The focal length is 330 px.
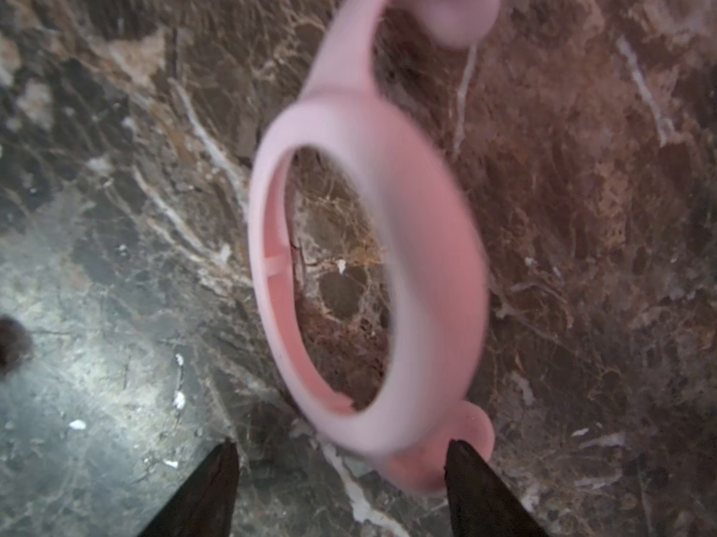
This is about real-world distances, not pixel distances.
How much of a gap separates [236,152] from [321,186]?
0.088 ft

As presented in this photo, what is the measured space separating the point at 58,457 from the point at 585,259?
0.621 ft

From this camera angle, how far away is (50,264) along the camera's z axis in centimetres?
8.6

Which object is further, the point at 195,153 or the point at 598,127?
the point at 598,127

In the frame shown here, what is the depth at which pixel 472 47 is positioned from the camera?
0.111 meters

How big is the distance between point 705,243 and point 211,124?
7.67 inches

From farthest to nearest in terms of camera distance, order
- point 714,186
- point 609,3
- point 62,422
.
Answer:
point 714,186
point 609,3
point 62,422

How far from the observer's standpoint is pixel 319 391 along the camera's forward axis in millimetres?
109

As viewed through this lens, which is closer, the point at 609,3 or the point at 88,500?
the point at 88,500

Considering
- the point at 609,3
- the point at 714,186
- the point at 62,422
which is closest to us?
the point at 62,422

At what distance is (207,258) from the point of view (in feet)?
0.318

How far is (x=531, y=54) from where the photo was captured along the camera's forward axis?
11.7cm

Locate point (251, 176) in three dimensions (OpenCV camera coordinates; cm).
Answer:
(-3.3, -2.6, 9.8)

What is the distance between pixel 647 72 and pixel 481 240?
0.282 ft

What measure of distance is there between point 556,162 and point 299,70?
0.310ft

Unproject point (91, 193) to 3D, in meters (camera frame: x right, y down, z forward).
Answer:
(-0.075, -0.019, 0.087)

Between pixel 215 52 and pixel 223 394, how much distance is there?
0.314 ft

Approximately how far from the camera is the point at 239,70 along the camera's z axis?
0.308 ft

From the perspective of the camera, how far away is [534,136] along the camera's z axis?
0.121 m

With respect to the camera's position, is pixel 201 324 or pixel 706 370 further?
pixel 706 370

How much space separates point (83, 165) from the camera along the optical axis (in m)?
0.086

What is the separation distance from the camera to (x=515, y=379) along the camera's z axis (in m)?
0.131

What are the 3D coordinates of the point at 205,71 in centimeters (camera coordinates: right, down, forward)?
(-4.4, -5.2, 9.1)
